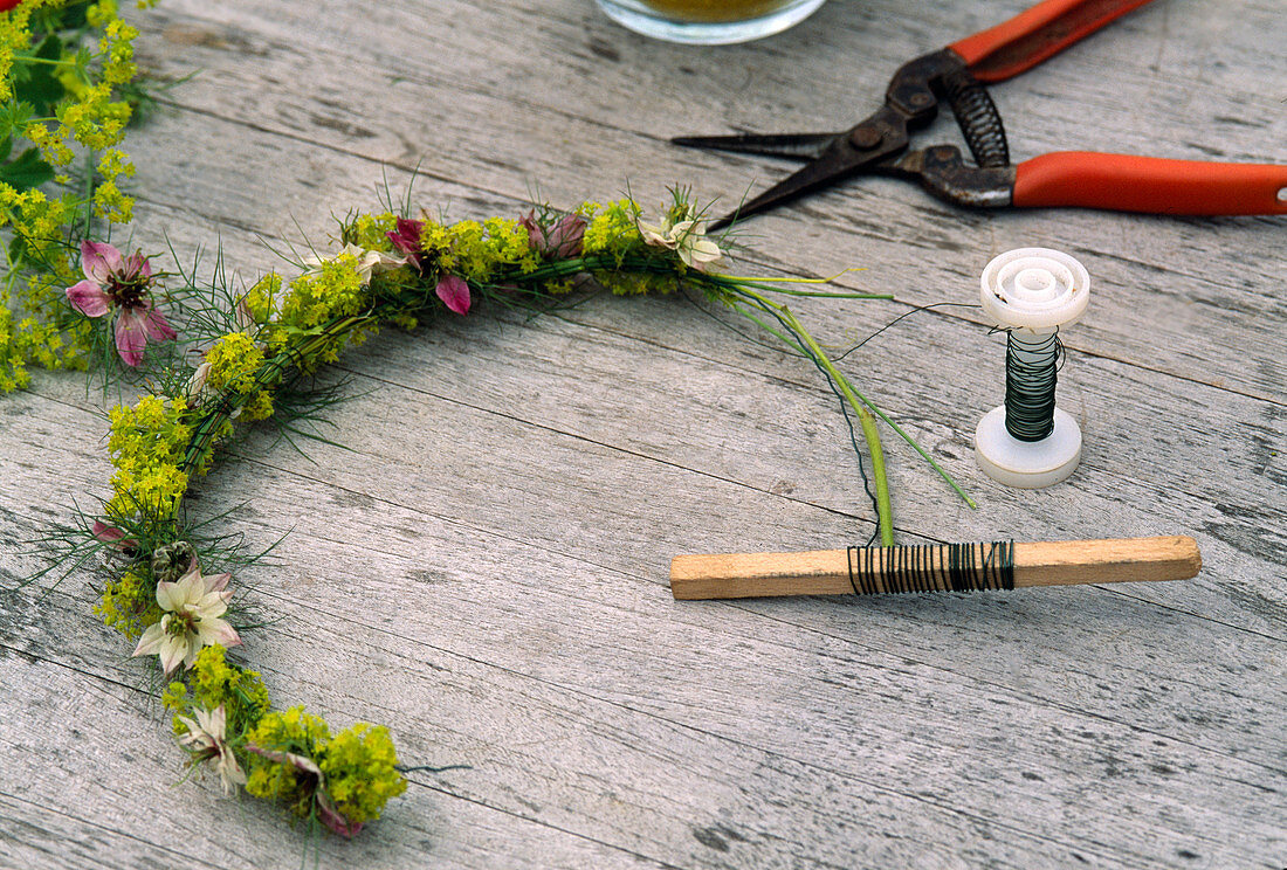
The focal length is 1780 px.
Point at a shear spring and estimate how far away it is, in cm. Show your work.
Position in the image: (977, 118)
Edge pixels: (955, 71), (1000, 165)
Span in pixels = √((1000 − 955)² + (165 − 71)²) = 104 px
True span ≈ 3.4 cm
Depth = focal length × true span ÷ span in pixels = 1780 × 3.4 ÷ 104 = 58.2 cm
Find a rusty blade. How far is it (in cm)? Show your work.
Position in the image: (833, 164)
Edge pixels: (711, 230), (904, 123)
Span in pixels = √((904 − 711)² + (230 − 123)²) = 221 px
True span ≈ 7.3 cm
Depth = focal length × true span ÷ span in pixels = 1780 × 7.3 ÷ 221 = 58.8 cm
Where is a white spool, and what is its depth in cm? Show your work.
Position in the image: (1031, 315)
Edge pixels: (1026, 487), (1037, 247)
Span in pixels = √((1037 − 1026)² + (487 − 247)²) = 240 px
True span ≈ 6.3 cm
Depth = focal length × true span ÷ span in pixels = 1780 × 6.3 ÷ 240 = 46.7 cm
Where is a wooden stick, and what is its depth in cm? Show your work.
Position in the image: (929, 566)
Edge pixels: (670, 578), (1199, 554)
Span in pixels = √((1199 − 670)² + (578 − 554)²) = 530 px
True span ≈ 13.9 cm
Depth = focal length × true span ÷ span in pixels = 1780 × 13.9 ÷ 530 = 46.7 cm
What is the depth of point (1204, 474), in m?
0.506
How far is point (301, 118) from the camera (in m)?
0.628
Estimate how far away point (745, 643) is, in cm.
48.0
